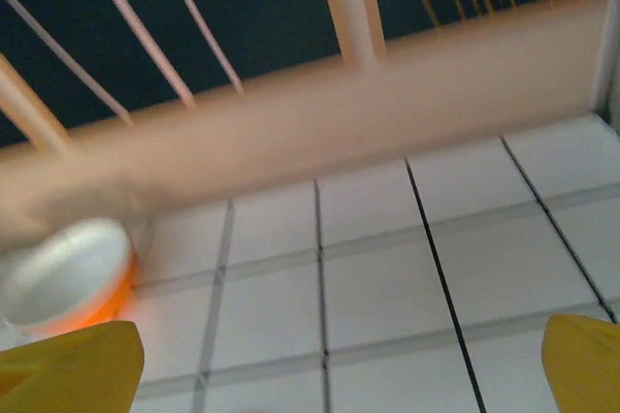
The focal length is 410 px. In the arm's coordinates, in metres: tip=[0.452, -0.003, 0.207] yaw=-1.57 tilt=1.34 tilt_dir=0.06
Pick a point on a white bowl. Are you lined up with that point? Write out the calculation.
White bowl: at (66, 274)
Going straight down, the gripper lands: below the picture
Error right in the picture: about -0.316 m
Error up in the picture: about 0.207 m
Picture right, in the arm's axes = (cos(yaw), sin(yaw)) = (cos(-1.57), sin(-1.57)) = (0.001, -1.000)
Picture up, in the arm's axes = (-sin(yaw), cos(yaw)) = (1.000, 0.001)
Move = error right * picture right + error up * picture up = -0.316 * (0.001, -1.000) + 0.207 * (1.000, 0.001) = (0.207, 0.316) m
New position = tip + move = (0.452, -0.003) + (0.207, 0.316) = (0.659, 0.313) m
Distance to move = sqrt(0.207^2 + 0.316^2) = 0.378 m
Lined up (within 0.02 m)? 0.378 >= 0.02, so no
